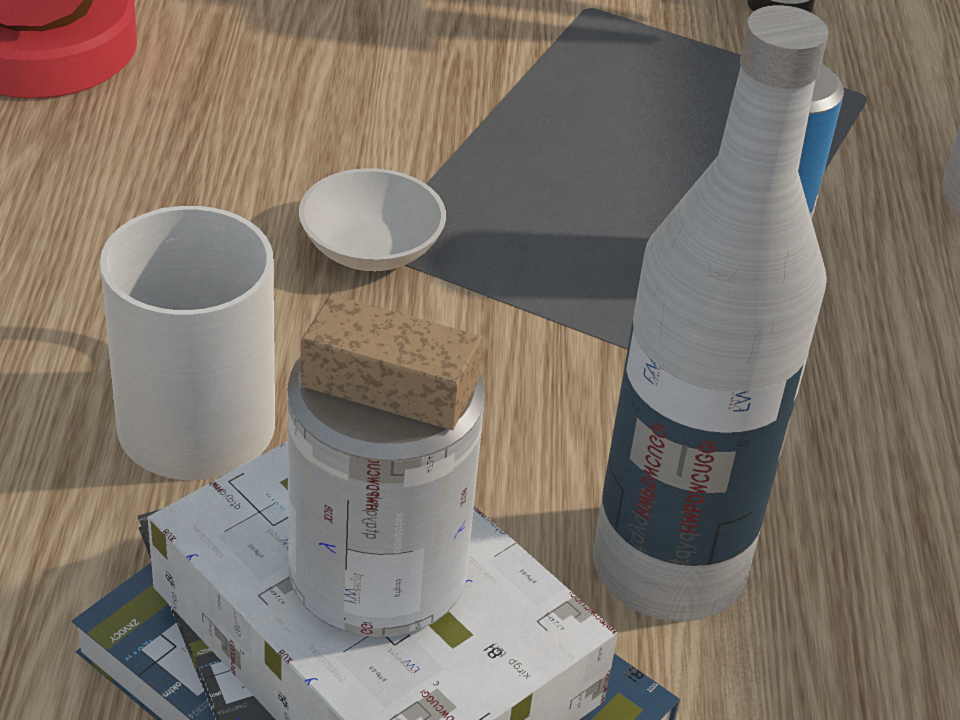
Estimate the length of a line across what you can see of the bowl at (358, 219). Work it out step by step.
Physical size ≈ 8.2 cm
Opposite edges: (300, 219), (445, 219)
Size in pixels = 445 - 300 = 145 px
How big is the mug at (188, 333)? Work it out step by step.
Physical size ≈ 13.4 cm
Opposite edges: (184, 206), (194, 479)
Size in pixels = √((194 - 184)² + (479 - 206)²) = 273 px
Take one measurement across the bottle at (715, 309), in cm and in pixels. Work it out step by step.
Physical size ≈ 7.4 cm
Opposite edges: (638, 290), (812, 334)
Size in pixels = √((812 - 638)² + (334 - 290)²) = 179 px
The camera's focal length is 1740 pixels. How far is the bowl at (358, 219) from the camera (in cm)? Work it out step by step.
Distance from the camera = focal length · physical size / size in pixels = 1740 · 8.2 / 145 = 98.4 cm
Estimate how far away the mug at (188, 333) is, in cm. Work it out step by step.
Distance from the camera = focal length · physical size / size in pixels = 1740 · 13.4 / 273 = 85.4 cm
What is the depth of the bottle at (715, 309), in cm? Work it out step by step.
Distance from the camera = focal length · physical size / size in pixels = 1740 · 7.4 / 179 = 71.9 cm
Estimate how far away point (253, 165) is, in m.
1.059
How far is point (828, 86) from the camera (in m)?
0.922
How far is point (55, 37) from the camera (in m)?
1.083
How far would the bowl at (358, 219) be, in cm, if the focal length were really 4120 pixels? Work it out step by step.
Distance from the camera = focal length · physical size / size in pixels = 4120 · 8.2 / 145 = 233.0 cm
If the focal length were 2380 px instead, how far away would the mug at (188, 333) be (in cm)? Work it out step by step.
Distance from the camera = focal length · physical size / size in pixels = 2380 · 13.4 / 273 = 116.8 cm
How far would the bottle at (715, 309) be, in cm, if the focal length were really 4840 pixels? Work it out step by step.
Distance from the camera = focal length · physical size / size in pixels = 4840 · 7.4 / 179 = 200.1 cm
